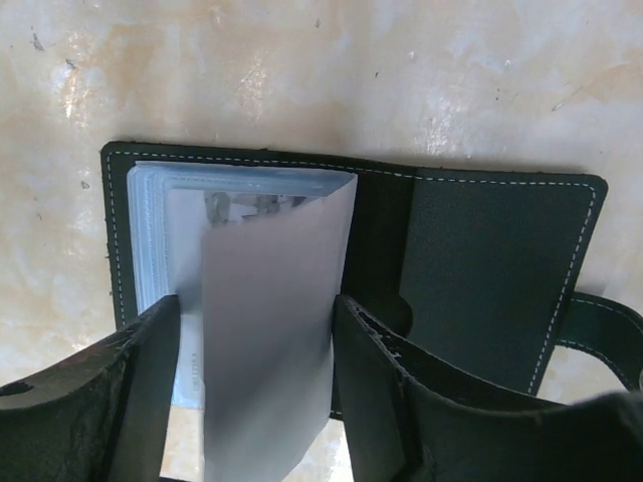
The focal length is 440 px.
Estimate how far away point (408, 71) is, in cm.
12.8
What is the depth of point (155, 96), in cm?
13.8
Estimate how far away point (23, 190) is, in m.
0.153
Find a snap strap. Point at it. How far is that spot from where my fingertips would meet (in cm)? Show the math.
Where the fingertips would meet: pixel (256, 304), depth ≈ 14.9 cm
Snap strap: pixel (622, 346), depth ≈ 13.0 cm
Ahead = object depth - fingertip depth = 13.0 - 14.9 = -1.9 cm
Right of the fingertips ≈ 11.1 cm
Down from the fingertips ≈ 1.1 cm
Total distance = √(ahead² + right² + down²) = √((-1.9)² + 11.1² + 1.1²) = 11.3 cm
